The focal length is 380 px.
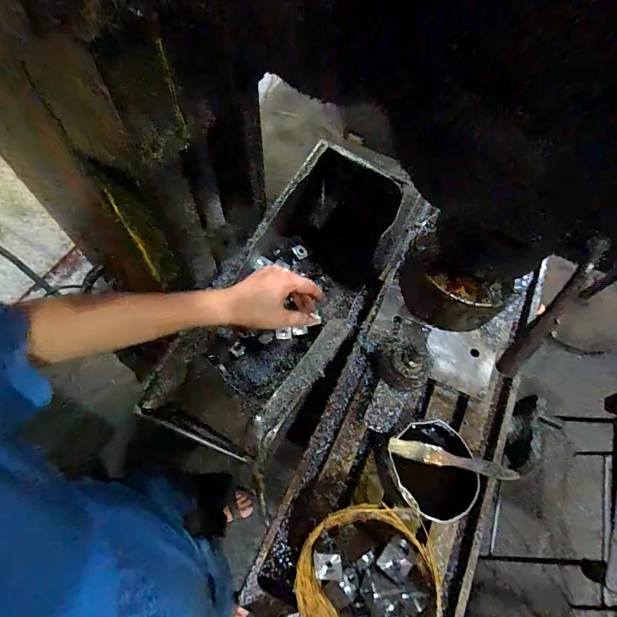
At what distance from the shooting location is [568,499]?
1261mm

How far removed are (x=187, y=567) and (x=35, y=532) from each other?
0.219m

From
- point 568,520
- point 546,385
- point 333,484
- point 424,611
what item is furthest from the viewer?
point 546,385

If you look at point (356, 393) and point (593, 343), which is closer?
point (356, 393)

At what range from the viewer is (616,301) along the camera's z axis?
158.4cm

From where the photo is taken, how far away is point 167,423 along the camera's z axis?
526mm

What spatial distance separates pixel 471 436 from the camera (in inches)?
20.65

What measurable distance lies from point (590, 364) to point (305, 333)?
4.491 ft

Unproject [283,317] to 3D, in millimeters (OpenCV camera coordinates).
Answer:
(-29, 10, 439)

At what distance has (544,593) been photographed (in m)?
1.224

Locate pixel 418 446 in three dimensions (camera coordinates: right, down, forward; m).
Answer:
(0.130, 0.163, 0.448)

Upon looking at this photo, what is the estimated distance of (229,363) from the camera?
2.262ft

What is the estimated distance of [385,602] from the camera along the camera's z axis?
0.368 meters

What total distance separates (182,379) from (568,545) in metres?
1.363

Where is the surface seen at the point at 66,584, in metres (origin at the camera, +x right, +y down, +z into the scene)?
(-0.139, 0.159, 0.218)

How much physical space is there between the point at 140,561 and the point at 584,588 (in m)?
1.490

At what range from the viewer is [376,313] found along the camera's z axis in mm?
583

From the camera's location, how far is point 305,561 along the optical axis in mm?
391

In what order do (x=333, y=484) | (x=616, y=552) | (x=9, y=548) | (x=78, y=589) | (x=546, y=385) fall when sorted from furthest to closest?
1. (x=546, y=385)
2. (x=616, y=552)
3. (x=333, y=484)
4. (x=78, y=589)
5. (x=9, y=548)

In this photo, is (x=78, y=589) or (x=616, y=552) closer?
(x=78, y=589)

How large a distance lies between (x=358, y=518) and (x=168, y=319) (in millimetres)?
304

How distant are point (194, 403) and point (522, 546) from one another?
1.307 m

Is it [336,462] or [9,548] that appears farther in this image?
[336,462]
